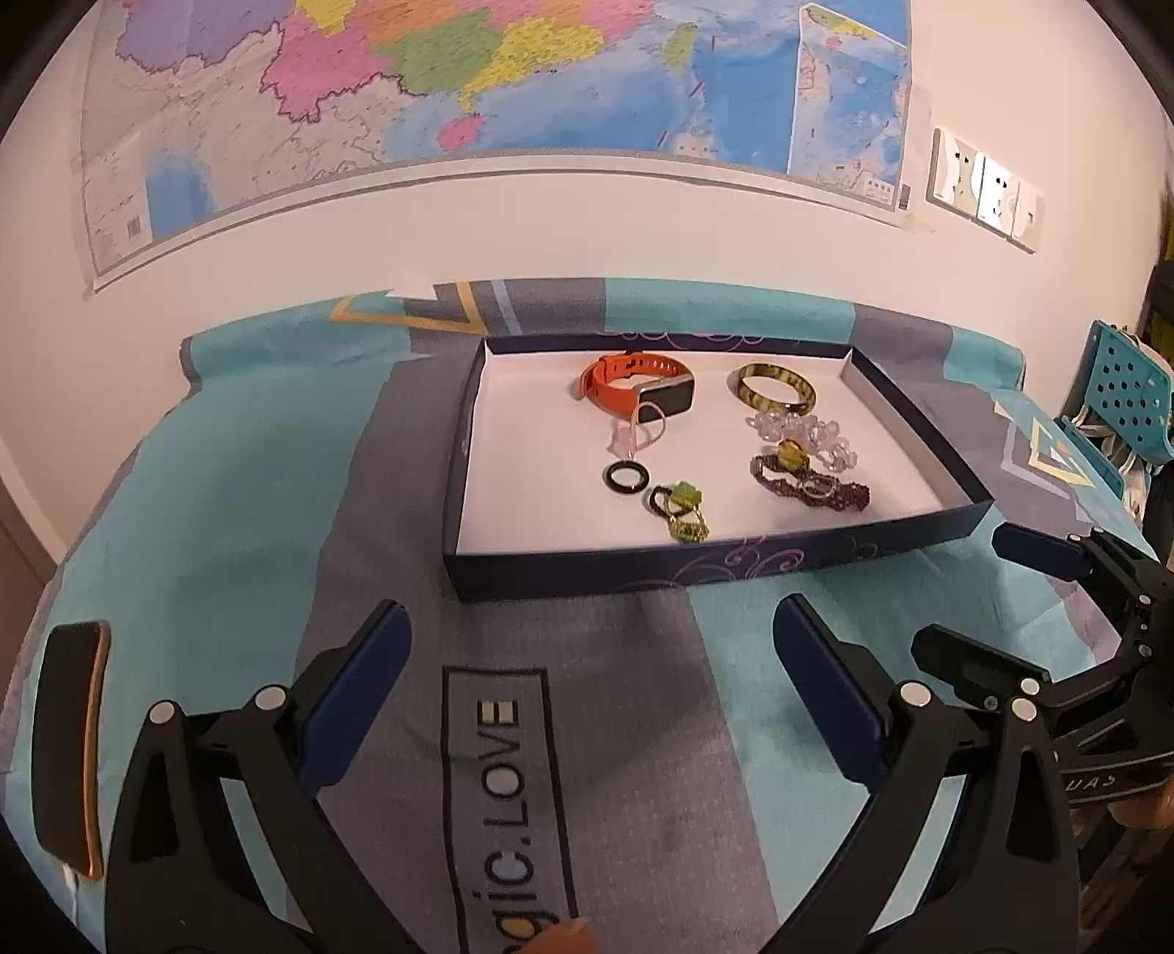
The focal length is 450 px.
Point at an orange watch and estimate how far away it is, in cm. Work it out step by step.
Pixel: (670, 395)
Edges: (579, 385), (694, 385)
Span in the image = 694 − 579 = 115 px
Actual span ≈ 7.3 cm
Distance from the camera = focal length × actual span / span in the image = 450 × 7.3 / 115 = 28.6 cm
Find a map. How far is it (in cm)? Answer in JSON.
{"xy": [752, 100], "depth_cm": 26.2}
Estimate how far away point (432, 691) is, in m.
0.146
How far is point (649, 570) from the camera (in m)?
0.174
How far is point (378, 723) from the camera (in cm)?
13.3
